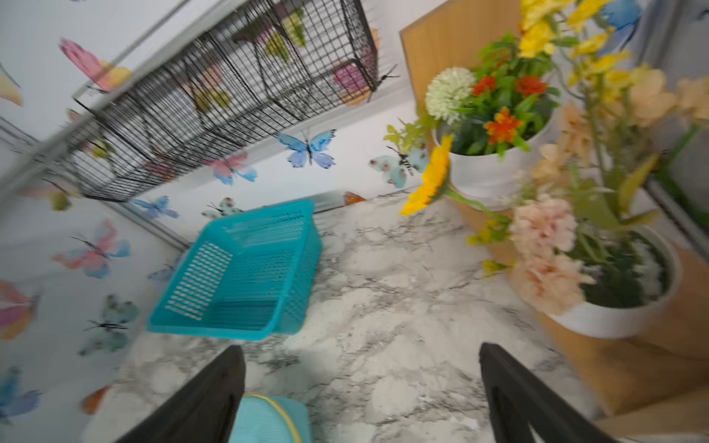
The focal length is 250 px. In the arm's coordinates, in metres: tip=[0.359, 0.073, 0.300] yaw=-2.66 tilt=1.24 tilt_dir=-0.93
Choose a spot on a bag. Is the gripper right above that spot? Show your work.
Bag: pixel (269, 419)
Spot straight below the gripper: (458, 433)
Gap right in the image: about -0.199 m
Gap up in the image: about 0.009 m
Image right, in the arm's axes = (cos(yaw), sin(yaw)) = (cos(-2.66), sin(-2.66)) = (-0.886, -0.463)
Image up, in the arm's axes = (-sin(yaw), cos(yaw)) = (0.463, -0.886)
Move = gap right * image right + gap up * image up = -0.199 * (-0.886, -0.463) + 0.009 * (0.463, -0.886) = (0.180, 0.084) m
New position = tip + move = (0.359, 0.073) + (0.180, 0.084) = (0.539, 0.157) m
Length of the move = sqrt(0.180^2 + 0.084^2) = 0.199 m
Lined up (within 0.02 m)? 0.199 >= 0.02, so no
